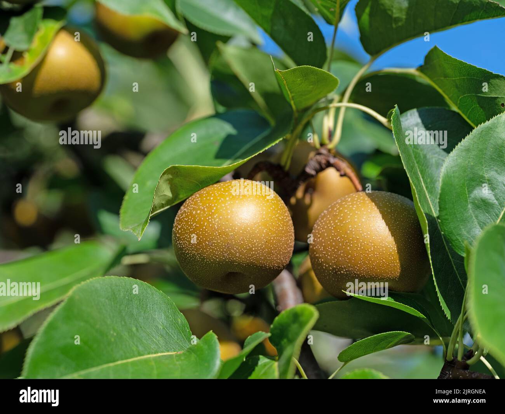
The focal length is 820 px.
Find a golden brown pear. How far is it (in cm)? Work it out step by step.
Location: (232, 236)
Endpoints: (174, 248), (292, 225)
Apparent span = √((292 − 174)² + (248 − 225)²) = 120 px
Actual span ≈ 7.2 cm
Distance from the camera = focal length × actual span / apparent span = 820 × 7.2 / 120 = 49.2 cm
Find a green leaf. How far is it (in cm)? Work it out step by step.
Location: (429, 190)
Endpoints: (420, 110), (454, 322)
Apparent span = √((454 − 420)² + (322 − 110)²) = 215 px
Actual span ≈ 13.2 cm
Distance from the camera = focal length × actual span / apparent span = 820 × 13.2 / 215 = 50.3 cm
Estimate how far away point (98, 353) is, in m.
0.43
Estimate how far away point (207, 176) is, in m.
0.50
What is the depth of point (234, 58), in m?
0.65
